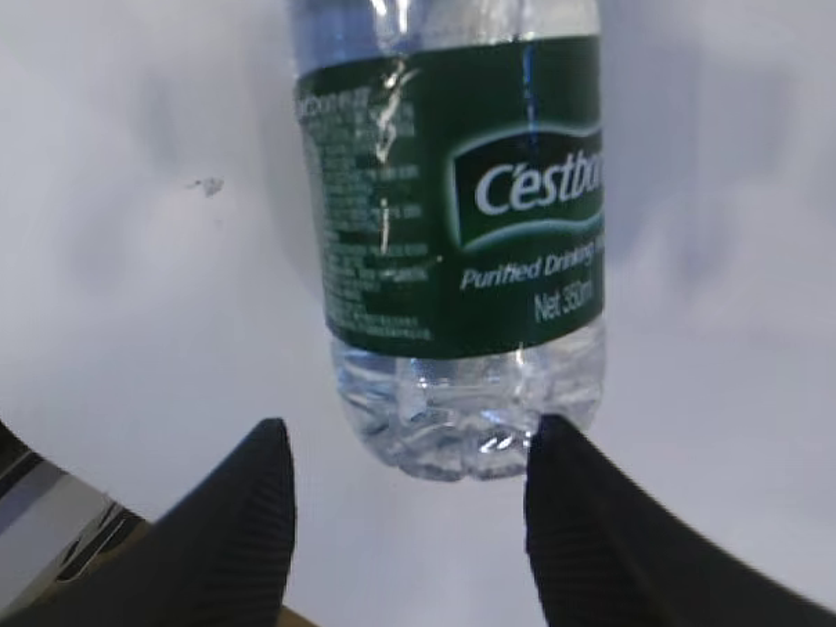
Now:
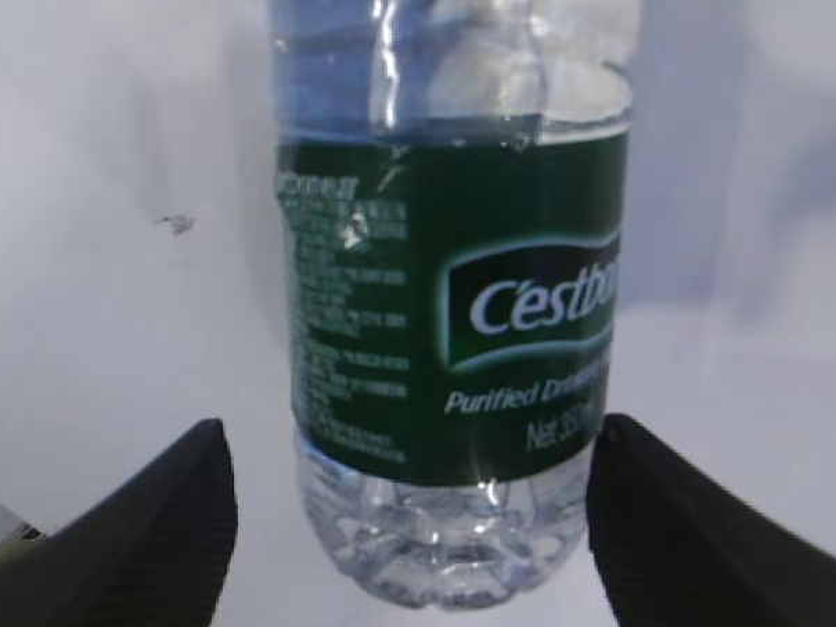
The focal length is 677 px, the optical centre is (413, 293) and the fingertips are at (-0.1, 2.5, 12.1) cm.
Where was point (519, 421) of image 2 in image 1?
[527, 294]
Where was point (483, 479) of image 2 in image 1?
[500, 349]
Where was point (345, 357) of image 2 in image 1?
[371, 252]
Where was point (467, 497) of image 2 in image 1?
[488, 368]
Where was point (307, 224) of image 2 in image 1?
[329, 138]
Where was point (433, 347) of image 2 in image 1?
[446, 231]
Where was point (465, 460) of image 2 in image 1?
[483, 331]
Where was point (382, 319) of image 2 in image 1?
[400, 212]
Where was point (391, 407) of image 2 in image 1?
[414, 290]
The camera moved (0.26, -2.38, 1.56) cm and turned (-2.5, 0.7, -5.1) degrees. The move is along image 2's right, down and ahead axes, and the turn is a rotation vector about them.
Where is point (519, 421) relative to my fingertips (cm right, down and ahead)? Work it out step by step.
In image 1: (527, 294)
Lens distortion: small
Without the rotation = (527, 294) rotated by (2.5, -0.7, 5.1) degrees = (519, 274)
Shift in y = 274 - 421 = -147 px
Pixels from centre = 274 - 293 = -19 px
Depth = (focal length × move down - pixels from centre × move ahead) / shift = (677 × (-2.38) - (-19) × 1.56) / (-147) = (-1611.26 - (-29.64)) / (-147) = -1581.62 / (-147) = 10.8 cm
Right of the camera = (x - centre x) × depth / focal length = (519 - 413) × 10.8 / 677 = 1.7 cm
Down from the camera = (y - centre y) × depth / focal length = (421 - 293) × 10.8 / 677 = 2.0 cm
Offset = (right, down, depth) - fingertips = (1.7, 2.0, 10.8) - (-0.1, 2.5, 12.1) = (1.8, -0.5, -1.3) cm
Between the fingers? maybe
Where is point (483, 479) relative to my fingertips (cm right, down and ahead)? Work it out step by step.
In image 1: (500, 349)
Lens distortion: small
Without the rotation = (500, 349) rotated by (2.5, -0.7, 5.1) degrees = (487, 326)
Shift in y = 326 - 479 = -153 px
Pixels from centre = 326 - 293 = 33 px
Depth = (focal length × move down - pixels from centre × move ahead) / shift = (677 × (-2.38) - 33 × 1.56) / (-153) = (-1611.26 - 51.48) / (-153) = -1662.74 / (-153) = 10.9 cm
Right of the camera = (x - centre x) × depth / focal length = (483 - 413) × 10.9 / 677 = 1.1 cm
Down from the camera = (y - centre y) × depth / focal length = (479 - 293) × 10.9 / 677 = 3.0 cm
Offset = (right, down, depth) - fingertips = (1.1, 3.0, 10.9) - (-0.1, 2.5, 12.1) = (1.2, 0.5, -1.2) cm
Between the fingers? yes
